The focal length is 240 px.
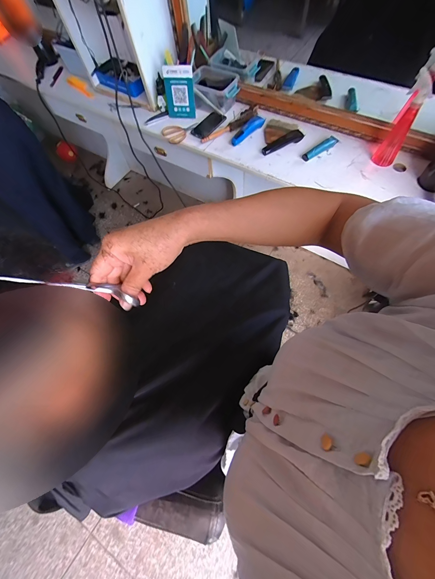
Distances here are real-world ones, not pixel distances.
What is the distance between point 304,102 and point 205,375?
109.0 cm

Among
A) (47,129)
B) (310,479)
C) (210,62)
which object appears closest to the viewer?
(310,479)

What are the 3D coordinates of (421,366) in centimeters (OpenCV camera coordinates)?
(14.9, 5.6, 17.7)

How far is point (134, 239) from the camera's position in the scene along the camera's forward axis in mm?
248

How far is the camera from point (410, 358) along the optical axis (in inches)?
7.30

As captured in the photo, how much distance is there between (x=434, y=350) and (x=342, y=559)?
0.15m

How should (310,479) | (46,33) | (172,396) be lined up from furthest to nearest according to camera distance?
(46,33) > (172,396) > (310,479)

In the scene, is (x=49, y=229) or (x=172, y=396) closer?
(x=172, y=396)

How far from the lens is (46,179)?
1194mm

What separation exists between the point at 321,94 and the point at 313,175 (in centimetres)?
49.7

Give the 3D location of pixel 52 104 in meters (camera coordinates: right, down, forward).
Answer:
(-0.861, -0.964, 1.263)

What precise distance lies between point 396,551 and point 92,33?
1.47 meters

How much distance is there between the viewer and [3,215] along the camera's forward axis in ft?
3.88

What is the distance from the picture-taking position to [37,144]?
43.87 inches

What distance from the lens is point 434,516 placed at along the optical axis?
0.13 m

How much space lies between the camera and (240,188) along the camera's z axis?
1256 mm

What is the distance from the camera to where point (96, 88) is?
46.02 inches

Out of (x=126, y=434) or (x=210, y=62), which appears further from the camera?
(x=210, y=62)

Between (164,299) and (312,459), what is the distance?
0.51m

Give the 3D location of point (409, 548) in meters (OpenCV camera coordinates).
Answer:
(0.100, 0.136, 0.127)

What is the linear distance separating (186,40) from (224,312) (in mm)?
1080

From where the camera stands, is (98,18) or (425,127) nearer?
(98,18)

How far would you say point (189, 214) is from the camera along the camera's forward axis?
26.1 cm
